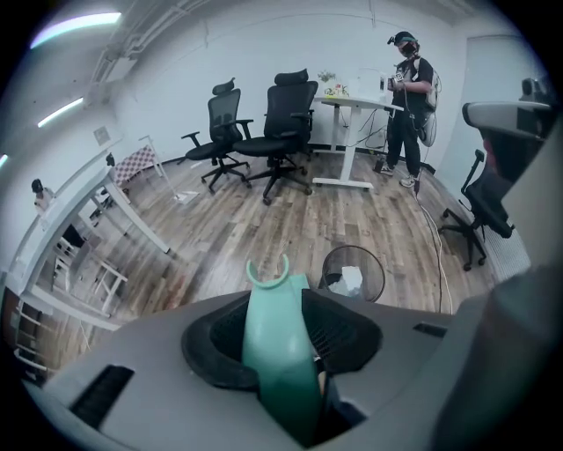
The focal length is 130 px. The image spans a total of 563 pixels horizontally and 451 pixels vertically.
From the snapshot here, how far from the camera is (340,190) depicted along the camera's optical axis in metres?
1.199

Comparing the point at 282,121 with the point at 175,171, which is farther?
the point at 175,171

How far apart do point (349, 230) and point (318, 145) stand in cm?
184.7

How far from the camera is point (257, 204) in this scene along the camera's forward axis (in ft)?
3.796

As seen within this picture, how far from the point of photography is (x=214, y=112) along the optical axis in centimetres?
122.6

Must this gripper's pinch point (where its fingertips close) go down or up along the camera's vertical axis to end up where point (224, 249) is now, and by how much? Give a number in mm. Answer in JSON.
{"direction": "down", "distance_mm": 109}

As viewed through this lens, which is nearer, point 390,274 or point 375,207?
point 390,274

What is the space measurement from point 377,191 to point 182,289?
185.2 cm

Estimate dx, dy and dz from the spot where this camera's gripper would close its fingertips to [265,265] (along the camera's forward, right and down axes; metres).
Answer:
(0.663, -0.110, 0.182)

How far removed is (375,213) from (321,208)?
18.09 inches

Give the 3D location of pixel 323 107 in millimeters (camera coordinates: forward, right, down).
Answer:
(1573, 626, -1824)

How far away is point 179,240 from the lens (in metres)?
0.964

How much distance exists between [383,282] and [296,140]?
3.476 ft

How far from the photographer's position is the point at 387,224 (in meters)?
0.885

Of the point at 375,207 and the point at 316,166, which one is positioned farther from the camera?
the point at 316,166

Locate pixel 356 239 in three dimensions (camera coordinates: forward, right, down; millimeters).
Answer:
(829, 505, 87)

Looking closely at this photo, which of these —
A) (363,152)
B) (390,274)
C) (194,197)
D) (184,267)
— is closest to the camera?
(390,274)

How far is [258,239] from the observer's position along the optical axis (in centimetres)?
90.6

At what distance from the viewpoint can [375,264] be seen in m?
0.454

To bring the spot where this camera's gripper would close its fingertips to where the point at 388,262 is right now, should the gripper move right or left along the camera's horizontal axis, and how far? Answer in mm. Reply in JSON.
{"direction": "right", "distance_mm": 658}

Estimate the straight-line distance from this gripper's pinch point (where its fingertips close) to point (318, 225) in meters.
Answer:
0.863

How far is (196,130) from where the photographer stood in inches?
85.26

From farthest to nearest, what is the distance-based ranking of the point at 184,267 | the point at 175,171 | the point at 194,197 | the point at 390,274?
the point at 175,171 > the point at 194,197 > the point at 184,267 > the point at 390,274

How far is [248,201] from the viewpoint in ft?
3.961

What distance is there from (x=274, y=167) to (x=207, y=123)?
2160mm

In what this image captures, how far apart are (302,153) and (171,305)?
233.1 cm

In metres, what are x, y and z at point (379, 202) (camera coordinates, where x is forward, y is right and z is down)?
(1.057, 0.899, -0.224)
